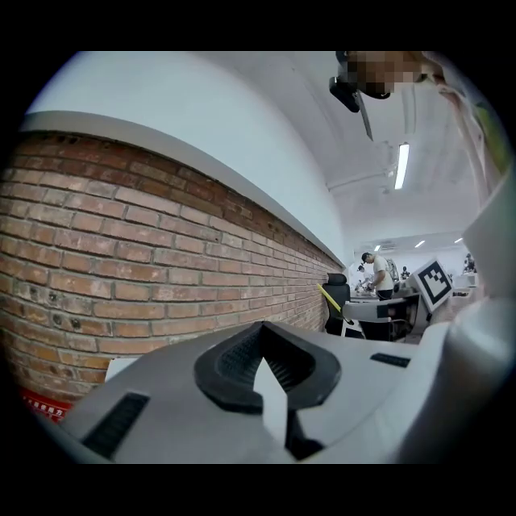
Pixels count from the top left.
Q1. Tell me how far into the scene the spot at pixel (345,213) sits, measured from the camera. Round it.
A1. Approximately 275 cm

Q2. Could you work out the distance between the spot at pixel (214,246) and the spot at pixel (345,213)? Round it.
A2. Approximately 358 cm

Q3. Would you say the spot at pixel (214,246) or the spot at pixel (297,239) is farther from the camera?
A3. The spot at pixel (297,239)

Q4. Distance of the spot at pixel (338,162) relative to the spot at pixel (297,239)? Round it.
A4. Approximately 204 cm

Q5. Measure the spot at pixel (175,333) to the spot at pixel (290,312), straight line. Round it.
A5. Approximately 73 cm

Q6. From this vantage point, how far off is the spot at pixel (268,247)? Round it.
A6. Approximately 72 cm

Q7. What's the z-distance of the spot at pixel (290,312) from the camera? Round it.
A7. Approximately 83 cm

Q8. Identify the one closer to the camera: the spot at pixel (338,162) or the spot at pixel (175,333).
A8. The spot at pixel (175,333)

